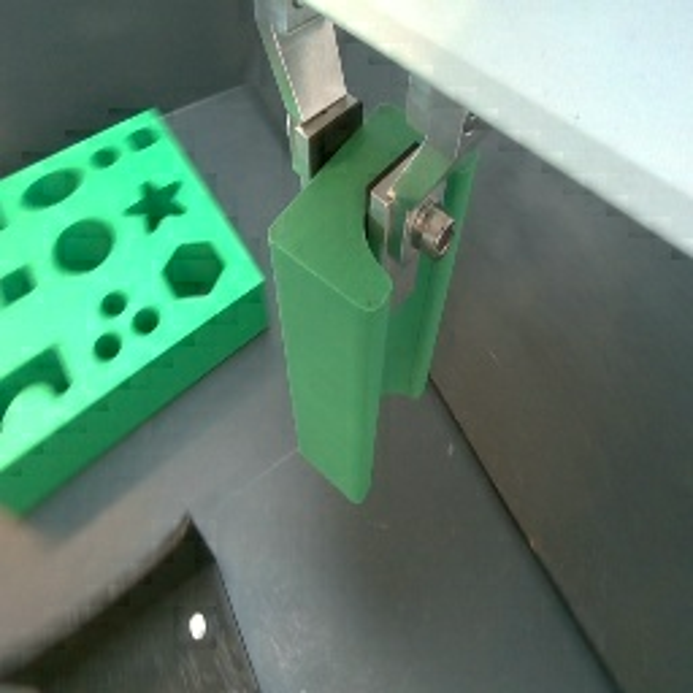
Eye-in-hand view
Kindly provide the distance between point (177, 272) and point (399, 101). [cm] 24.3cm.
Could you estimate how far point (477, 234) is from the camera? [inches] 13.8in.
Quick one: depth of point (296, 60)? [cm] 11.3cm.
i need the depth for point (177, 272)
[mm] 381mm.
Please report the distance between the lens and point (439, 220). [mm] 111mm.
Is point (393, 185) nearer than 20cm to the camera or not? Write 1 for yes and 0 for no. 1
